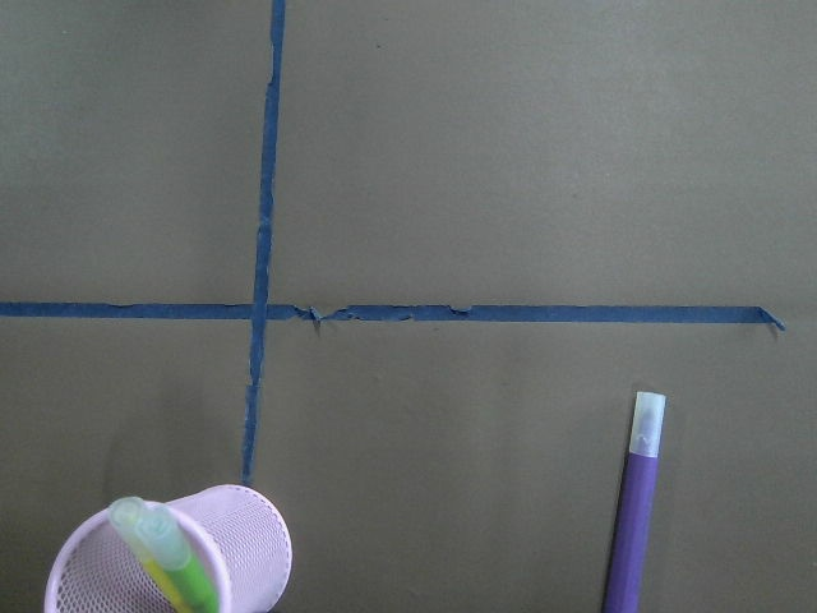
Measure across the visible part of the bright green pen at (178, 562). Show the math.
True span ≈ 1.6 cm
Opposite edges: (164, 571), (194, 554)
Span in the image = √((194 - 164)² + (571 - 554)²) = 34 px
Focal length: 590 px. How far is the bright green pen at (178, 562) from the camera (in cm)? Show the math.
Depth = focal length · true span / span in the image = 590 · 1.6 / 34 = 27.8 cm
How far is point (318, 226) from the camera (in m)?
0.389
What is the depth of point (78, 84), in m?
0.434
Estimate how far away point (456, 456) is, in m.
0.352
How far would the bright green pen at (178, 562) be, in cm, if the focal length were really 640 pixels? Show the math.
Depth = focal length · true span / span in the image = 640 · 1.6 / 34 = 30.1 cm
